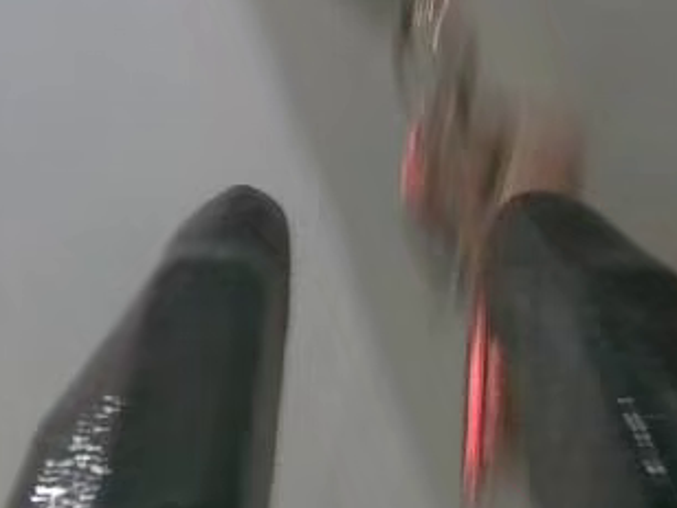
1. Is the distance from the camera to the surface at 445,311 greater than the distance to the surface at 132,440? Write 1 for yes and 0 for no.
1
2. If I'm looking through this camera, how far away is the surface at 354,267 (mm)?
164 millimeters
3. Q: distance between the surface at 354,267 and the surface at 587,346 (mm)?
93 millimeters
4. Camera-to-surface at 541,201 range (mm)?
100 millimeters
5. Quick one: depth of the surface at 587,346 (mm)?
72 millimeters
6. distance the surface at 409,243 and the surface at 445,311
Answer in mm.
13 millimeters
